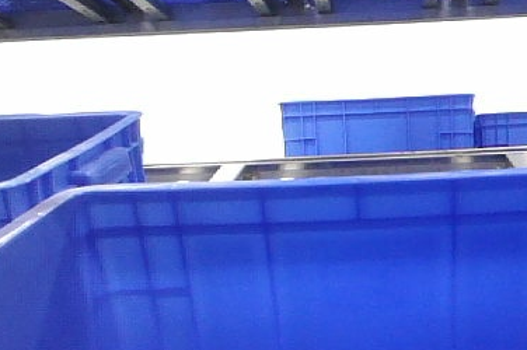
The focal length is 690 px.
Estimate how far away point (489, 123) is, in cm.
187.6
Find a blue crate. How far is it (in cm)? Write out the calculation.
Pixel: (405, 123)
Edge pixels: (283, 129), (472, 121)
Apparent size = √((472 - 283)² + (129 - 121)²) = 189 px
Actual size ≈ 42.4 cm
Depth = focal length × actual size / apparent size = 690 × 42.4 / 189 = 154.8 cm
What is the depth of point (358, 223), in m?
0.509
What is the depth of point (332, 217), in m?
0.508
